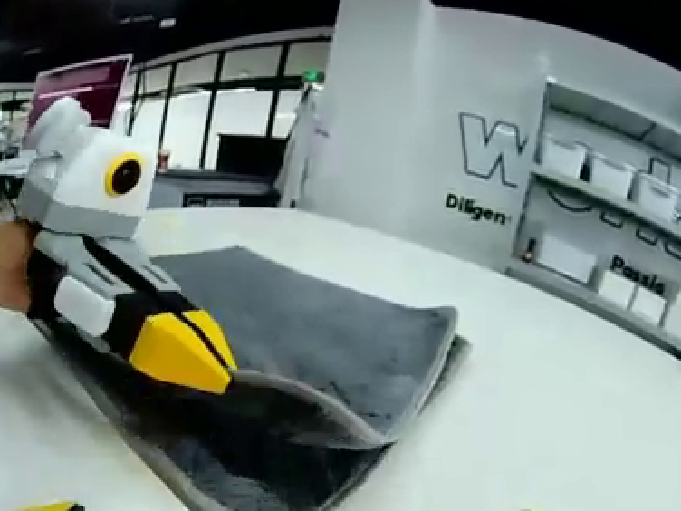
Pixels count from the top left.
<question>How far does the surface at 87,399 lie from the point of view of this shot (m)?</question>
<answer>Approximately 0.184m.</answer>
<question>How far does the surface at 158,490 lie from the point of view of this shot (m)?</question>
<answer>Approximately 0.138m.</answer>
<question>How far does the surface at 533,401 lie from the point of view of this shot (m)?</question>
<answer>Approximately 0.317m.</answer>
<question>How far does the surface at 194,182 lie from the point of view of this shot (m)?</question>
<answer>Approximately 2.359m.</answer>
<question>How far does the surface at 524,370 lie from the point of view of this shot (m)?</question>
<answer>Approximately 0.387m.</answer>
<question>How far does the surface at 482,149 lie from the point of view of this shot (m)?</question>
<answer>Approximately 2.584m.</answer>
